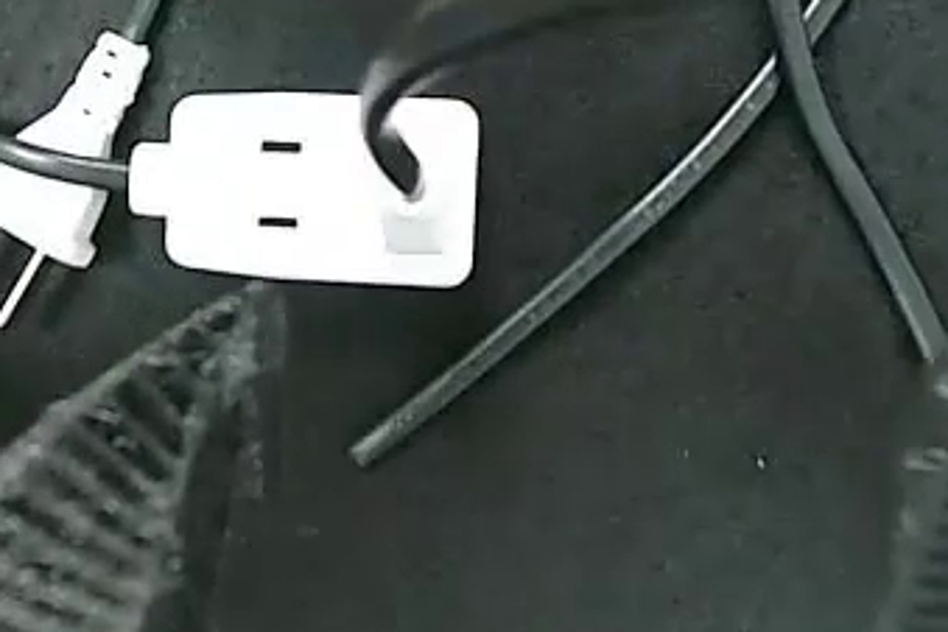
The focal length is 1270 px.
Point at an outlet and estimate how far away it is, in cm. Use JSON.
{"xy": [297, 191], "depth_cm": 20.0}
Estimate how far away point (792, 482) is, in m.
0.210
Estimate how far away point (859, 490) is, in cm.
20.8
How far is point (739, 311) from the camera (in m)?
0.210
